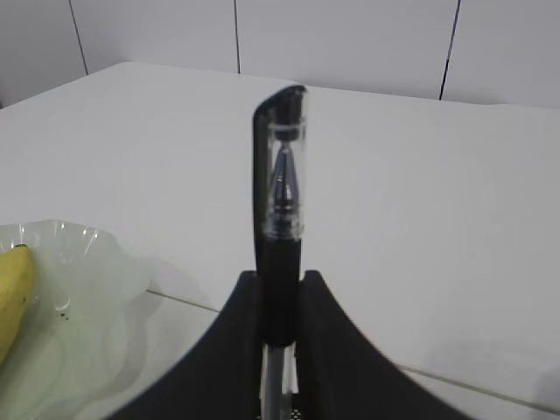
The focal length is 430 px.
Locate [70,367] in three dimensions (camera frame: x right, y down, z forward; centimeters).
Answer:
(-14.6, 11.9, 29.8)

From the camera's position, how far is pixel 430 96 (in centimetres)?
74.5

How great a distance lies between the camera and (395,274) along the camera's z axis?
378 mm

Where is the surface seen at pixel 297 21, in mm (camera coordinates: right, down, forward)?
(28, -306, 763)

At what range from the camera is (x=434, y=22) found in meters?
0.684

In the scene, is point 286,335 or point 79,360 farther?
point 79,360

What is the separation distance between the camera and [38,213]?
0.468m

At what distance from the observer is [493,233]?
426mm

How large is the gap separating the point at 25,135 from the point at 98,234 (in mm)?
393

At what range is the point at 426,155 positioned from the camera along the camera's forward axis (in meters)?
0.565

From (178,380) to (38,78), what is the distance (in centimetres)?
117.4

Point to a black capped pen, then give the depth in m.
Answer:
[280, 220], 0.104 m

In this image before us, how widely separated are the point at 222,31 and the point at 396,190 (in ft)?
1.687

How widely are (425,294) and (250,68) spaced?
61.4cm

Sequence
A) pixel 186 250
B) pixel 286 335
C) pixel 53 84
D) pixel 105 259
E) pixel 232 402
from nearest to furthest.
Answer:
1. pixel 232 402
2. pixel 286 335
3. pixel 105 259
4. pixel 186 250
5. pixel 53 84

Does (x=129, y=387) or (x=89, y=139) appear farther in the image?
(x=89, y=139)

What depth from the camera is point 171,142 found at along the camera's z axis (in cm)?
61.3

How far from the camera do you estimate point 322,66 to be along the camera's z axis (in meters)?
0.787
